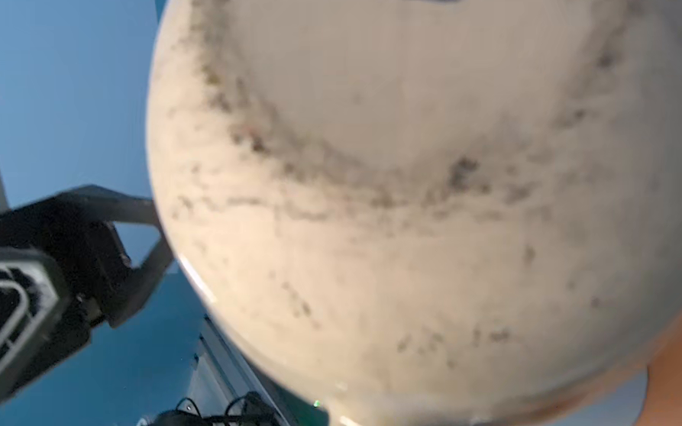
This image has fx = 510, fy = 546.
(1) If you measured straight from the spot at (201, 267) to the spot at (185, 61) with a ruler, what would you get?
(A) 0.9 inches
(B) 1.5 inches
Solution: (A)
(2) Where along the depth axis is the spot at (109, 290), counting from the camera?
(A) 18.5 inches
(B) 9.2 inches
Solution: (B)
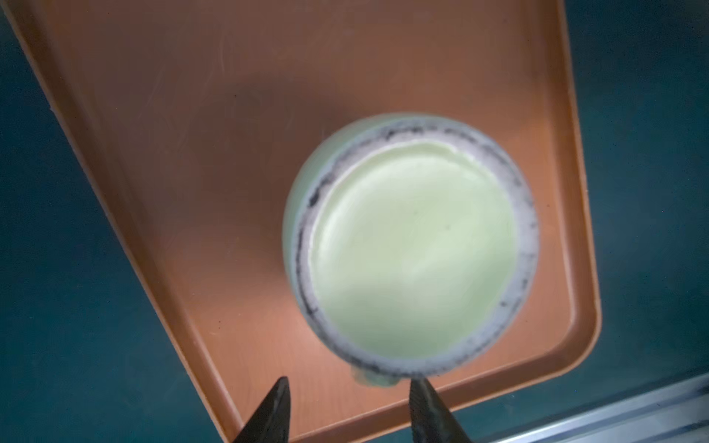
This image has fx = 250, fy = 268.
(3) If you measured straight from the spot at (118, 184) to the spot at (386, 70) with a ruler, what would you get?
(A) 4.4 inches
(B) 6.7 inches
Solution: (B)
(4) Where along the depth axis is the spot at (118, 184), counting from the camera?
(A) 5.8 inches
(B) 9.9 inches
Solution: (A)
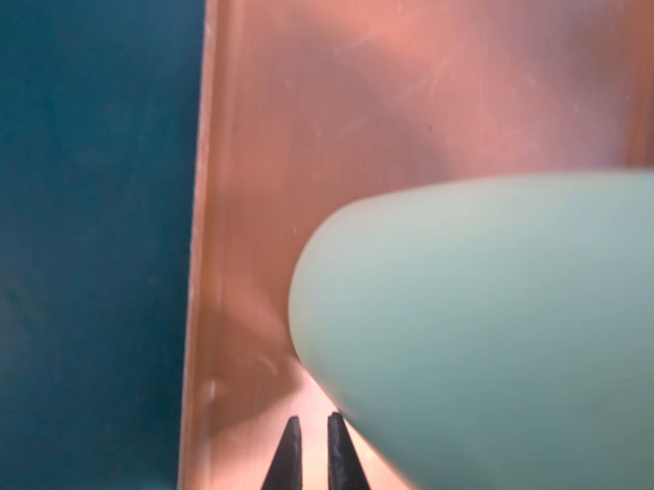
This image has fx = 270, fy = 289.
(5) If you measured straight from the spot at (61, 197) to the spot at (147, 94) with a ruler, what would you get?
(A) 0.8 inches
(B) 1.4 inches
Solution: (B)
(6) Where along the depth axis is the spot at (419, 38), counting from the camera?
(A) 1.5 inches
(B) 0.8 inches
(C) 4.7 inches
(D) 2.6 inches
Solution: (C)
